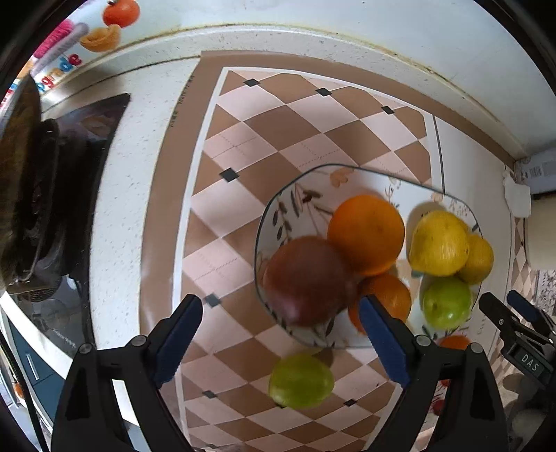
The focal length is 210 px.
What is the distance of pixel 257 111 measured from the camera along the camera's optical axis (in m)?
0.198

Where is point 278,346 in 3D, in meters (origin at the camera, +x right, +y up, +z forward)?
(-0.001, -0.109, 0.191)

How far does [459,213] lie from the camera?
0.597 feet

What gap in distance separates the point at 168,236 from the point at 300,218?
0.129 m

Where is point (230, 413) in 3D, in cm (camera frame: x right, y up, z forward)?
(-5.9, -21.2, 18.5)

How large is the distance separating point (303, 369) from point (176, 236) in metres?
0.168

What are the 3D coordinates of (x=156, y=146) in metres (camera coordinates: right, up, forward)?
(-0.135, 0.099, 0.192)

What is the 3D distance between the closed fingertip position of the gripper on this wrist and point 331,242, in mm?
50

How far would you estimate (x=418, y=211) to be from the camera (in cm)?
19.0

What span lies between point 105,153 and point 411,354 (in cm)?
33.5

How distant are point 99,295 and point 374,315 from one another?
11.13 inches

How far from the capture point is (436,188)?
20.5cm

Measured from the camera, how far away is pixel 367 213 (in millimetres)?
142

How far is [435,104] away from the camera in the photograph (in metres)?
0.210

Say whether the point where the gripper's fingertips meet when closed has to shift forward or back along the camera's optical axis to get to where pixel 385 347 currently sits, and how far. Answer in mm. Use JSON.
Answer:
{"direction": "back", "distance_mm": 54}

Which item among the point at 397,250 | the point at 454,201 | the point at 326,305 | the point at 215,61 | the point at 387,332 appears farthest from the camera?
the point at 215,61

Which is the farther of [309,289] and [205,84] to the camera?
[205,84]

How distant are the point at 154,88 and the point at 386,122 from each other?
11.75 inches

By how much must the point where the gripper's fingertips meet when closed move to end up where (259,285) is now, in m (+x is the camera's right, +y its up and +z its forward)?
(-0.015, -0.004, 0.032)

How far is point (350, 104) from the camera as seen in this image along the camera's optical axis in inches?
8.01

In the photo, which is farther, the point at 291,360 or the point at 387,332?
the point at 291,360

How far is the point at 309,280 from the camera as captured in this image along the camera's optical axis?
0.124 meters

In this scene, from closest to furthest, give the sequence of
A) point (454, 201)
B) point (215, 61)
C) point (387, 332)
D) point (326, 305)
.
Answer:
point (387, 332)
point (326, 305)
point (454, 201)
point (215, 61)

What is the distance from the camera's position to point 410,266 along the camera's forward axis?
0.192m

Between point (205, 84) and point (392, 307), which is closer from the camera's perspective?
point (392, 307)

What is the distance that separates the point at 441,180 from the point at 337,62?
0.203 m

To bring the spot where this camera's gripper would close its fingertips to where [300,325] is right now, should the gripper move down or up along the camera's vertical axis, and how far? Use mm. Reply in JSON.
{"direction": "down", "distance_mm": 24}
